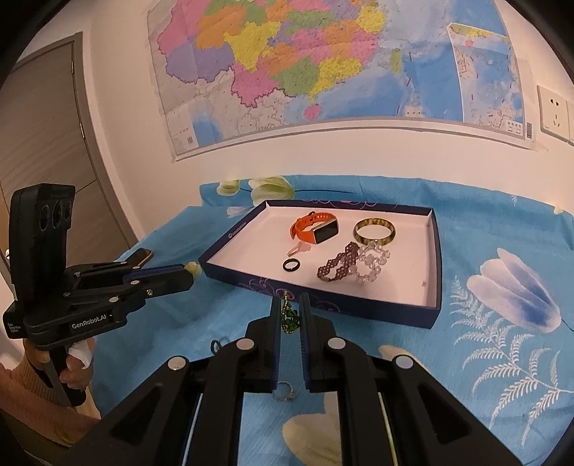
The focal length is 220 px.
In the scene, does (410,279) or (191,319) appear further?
(191,319)

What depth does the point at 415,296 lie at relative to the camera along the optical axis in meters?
0.199

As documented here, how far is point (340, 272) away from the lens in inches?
9.97

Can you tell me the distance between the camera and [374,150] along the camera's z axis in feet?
1.144

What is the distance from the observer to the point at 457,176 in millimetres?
288

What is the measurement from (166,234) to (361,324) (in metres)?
0.466

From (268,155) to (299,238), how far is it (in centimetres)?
24.6

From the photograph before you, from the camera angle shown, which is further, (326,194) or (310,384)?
(326,194)

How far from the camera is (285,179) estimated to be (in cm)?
46.4

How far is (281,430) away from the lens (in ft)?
0.414

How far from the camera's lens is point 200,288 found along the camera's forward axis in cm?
28.9

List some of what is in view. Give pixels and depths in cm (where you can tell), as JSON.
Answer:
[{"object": "pink clip", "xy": [301, 247], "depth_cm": 30.9}, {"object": "orange watch", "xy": [316, 229], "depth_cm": 30.0}, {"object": "green beaded pendant", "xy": [289, 317], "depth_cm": 13.1}, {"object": "purple bead bracelet", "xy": [337, 267]}, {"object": "black ring", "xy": [291, 264]}, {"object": "silver ring", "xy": [285, 393]}]

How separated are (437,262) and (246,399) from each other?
0.769 ft

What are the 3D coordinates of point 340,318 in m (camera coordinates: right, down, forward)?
(0.051, 0.069, 0.205)

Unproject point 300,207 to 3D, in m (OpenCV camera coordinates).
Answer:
(0.022, -0.072, 0.385)

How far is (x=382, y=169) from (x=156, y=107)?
72.1cm

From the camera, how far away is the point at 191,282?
169 millimetres

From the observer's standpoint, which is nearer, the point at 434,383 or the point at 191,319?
the point at 434,383
